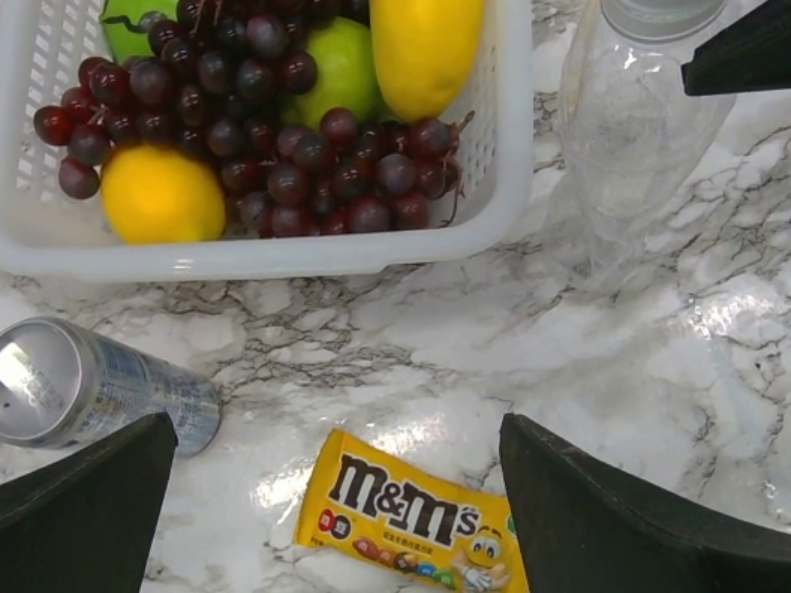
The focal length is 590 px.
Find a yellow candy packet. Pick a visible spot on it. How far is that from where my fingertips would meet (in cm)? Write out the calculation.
Where the fingertips would meet: at (334, 428), depth ≈ 14.9 cm
Yellow candy packet: at (400, 518), depth ≈ 29.9 cm
Forward = object depth − fingertip depth = 29.9 − 14.9 = 15.0 cm
Right of the fingertips ≈ 2.8 cm
Down from the fingertips ≈ 6.5 cm
Total distance = √(forward² + right² + down²) = √(15.0² + 2.8² + 6.5²) = 16.6 cm
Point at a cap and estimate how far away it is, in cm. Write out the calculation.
Pixel: (643, 14)
Opposite edges: (604, 14), (718, 14)
Size in the image = 718 − 604 = 114 px
Real size ≈ 2.9 cm
Depth = focal length × real size / size in the image = 590 × 2.9 / 114 = 15.0 cm
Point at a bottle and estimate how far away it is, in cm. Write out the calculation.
Pixel: (635, 137)
Opposite edges: (558, 126), (710, 144)
Size in the image = √((710 − 558)² + (144 − 126)²) = 153 px
Real size ≈ 4.8 cm
Depth = focal length × real size / size in the image = 590 × 4.8 / 153 = 18.5 cm
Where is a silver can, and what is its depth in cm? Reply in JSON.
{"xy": [53, 385], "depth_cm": 21.9}
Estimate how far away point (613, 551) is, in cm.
8.4
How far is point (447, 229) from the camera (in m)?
0.24
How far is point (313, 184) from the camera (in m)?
0.30
